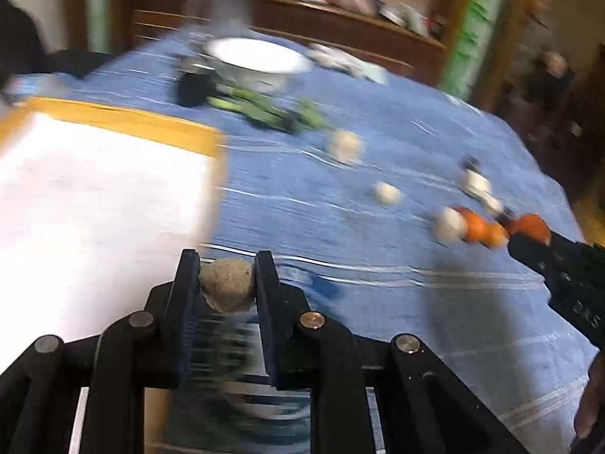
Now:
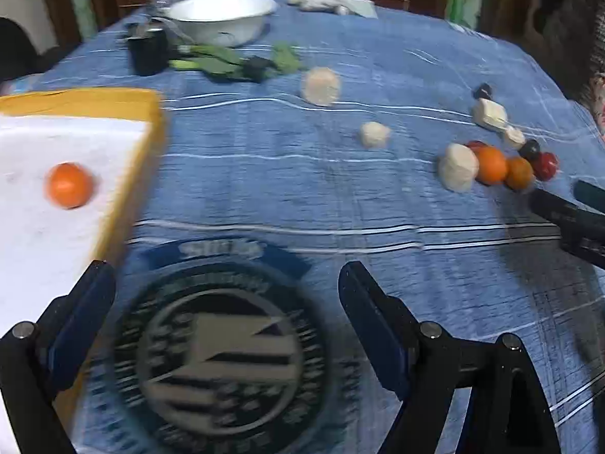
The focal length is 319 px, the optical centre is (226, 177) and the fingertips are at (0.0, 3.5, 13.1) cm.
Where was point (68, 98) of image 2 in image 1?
[121, 116]
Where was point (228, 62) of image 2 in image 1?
[265, 110]
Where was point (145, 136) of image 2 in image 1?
[206, 169]
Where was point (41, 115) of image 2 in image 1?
[92, 126]
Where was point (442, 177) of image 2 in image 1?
[436, 234]
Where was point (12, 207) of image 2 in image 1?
[63, 212]
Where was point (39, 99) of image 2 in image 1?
[89, 110]
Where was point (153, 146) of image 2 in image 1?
[216, 180]
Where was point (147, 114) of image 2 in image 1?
[205, 148]
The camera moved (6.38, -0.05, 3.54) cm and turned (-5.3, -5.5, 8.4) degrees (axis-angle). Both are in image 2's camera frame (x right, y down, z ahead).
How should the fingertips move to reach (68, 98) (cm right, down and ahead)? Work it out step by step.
In image 1: (121, 116)
Lens distortion: too large to triangulate
Depth by eye: about 25.5 cm
Right of the camera: about -14.2 cm
Down from the camera: about -7.1 cm
Offset = (right, down, depth) - fingertips = (-14.2, -7.1, 25.5) - (0.0, 3.5, 13.1) = (-14.2, -10.6, 12.4) cm
Between the fingers? no
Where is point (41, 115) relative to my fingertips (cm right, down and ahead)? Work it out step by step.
In image 1: (92, 126)
Lens distortion: too large to triangulate
Depth by eye: about 26.7 cm
Right of the camera: about -17.8 cm
Down from the camera: about -6.0 cm
Offset = (right, down, depth) - fingertips = (-17.8, -6.0, 26.7) - (0.0, 3.5, 13.1) = (-17.8, -9.5, 13.6) cm
Between the fingers? no
